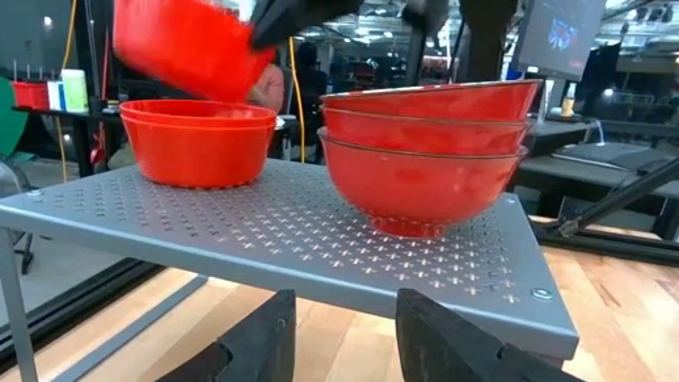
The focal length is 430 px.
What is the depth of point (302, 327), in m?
0.425
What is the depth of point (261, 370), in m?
0.064
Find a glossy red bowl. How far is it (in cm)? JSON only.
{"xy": [180, 36], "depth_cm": 29.1}
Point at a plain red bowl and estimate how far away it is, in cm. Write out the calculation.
Pixel: (418, 192)
Endpoints: (331, 179), (498, 195)
Size in pixels = √((498 − 331)² + (195 − 179)²) = 168 px
Physical size ≈ 9.3 cm
Distance = focal length × physical size / size in pixels = 430 × 9.3 / 168 = 23.8 cm
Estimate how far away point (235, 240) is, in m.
0.232
